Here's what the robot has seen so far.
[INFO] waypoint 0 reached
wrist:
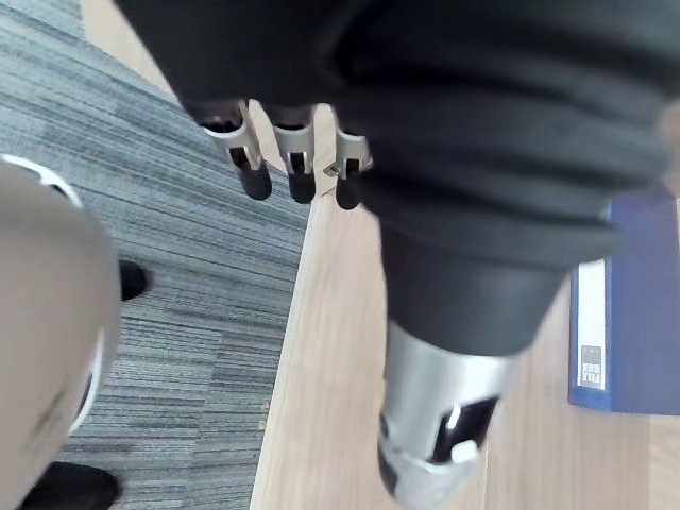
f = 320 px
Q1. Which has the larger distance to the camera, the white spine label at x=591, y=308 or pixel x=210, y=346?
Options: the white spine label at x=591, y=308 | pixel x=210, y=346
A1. pixel x=210, y=346

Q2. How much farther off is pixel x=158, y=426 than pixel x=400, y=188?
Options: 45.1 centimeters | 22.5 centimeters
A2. 45.1 centimeters

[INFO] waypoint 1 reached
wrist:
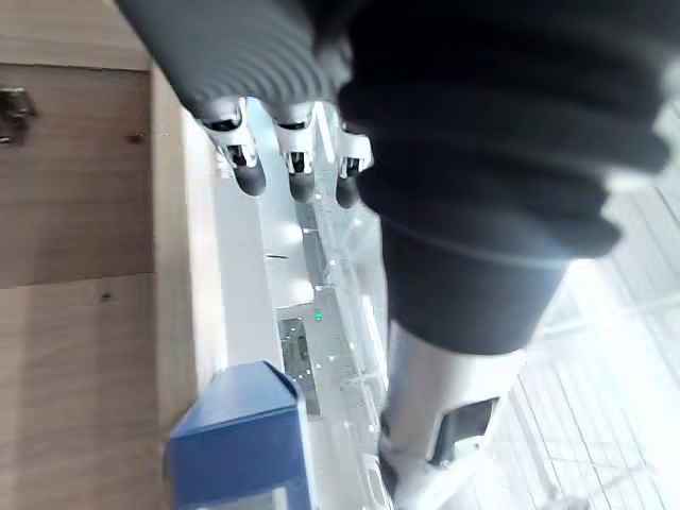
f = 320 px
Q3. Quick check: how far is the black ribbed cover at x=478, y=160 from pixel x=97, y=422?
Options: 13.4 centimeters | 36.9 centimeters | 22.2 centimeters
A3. 36.9 centimeters

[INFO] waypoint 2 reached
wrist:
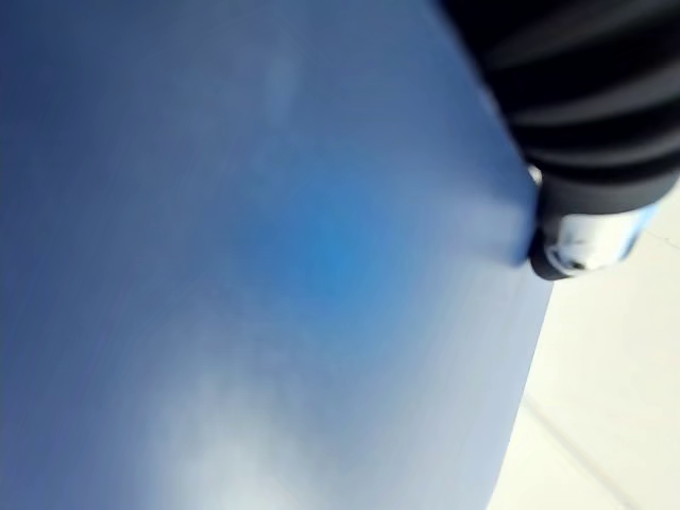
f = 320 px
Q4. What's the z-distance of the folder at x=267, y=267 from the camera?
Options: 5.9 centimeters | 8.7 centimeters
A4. 5.9 centimeters

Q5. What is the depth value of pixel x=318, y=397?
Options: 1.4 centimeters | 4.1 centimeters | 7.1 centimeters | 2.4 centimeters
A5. 7.1 centimeters

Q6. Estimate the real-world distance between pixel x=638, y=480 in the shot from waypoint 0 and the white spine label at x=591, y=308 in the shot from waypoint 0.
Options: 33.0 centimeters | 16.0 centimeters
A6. 16.0 centimeters

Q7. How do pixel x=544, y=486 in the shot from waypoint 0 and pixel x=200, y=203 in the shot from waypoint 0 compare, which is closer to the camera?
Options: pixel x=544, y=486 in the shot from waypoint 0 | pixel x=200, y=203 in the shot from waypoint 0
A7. pixel x=544, y=486 in the shot from waypoint 0

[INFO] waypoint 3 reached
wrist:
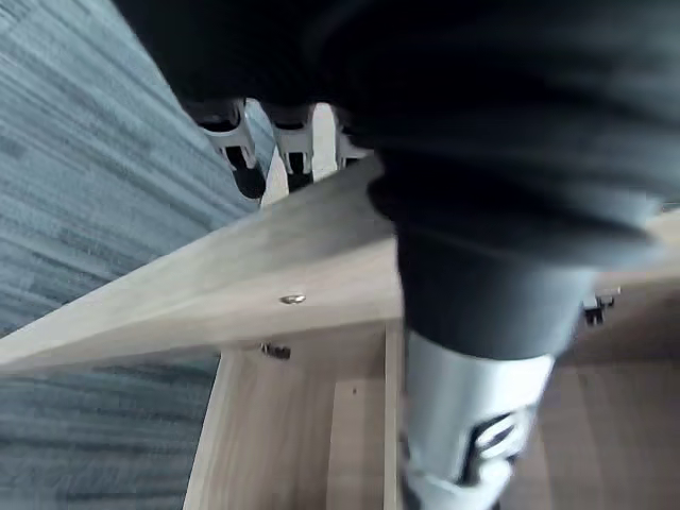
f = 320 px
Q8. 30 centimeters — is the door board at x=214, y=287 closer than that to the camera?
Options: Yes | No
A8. Yes

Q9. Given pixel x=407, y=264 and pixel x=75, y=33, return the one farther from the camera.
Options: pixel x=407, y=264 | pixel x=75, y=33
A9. pixel x=75, y=33

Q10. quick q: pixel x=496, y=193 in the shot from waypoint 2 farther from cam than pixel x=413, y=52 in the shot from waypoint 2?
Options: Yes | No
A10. Yes

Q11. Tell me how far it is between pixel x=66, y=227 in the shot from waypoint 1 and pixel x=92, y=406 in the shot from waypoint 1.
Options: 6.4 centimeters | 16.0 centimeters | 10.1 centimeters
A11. 16.0 centimeters

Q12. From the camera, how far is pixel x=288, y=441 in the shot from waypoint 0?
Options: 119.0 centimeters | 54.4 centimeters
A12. 54.4 centimeters

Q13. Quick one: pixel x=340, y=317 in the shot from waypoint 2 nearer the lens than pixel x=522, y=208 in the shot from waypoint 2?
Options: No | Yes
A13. Yes

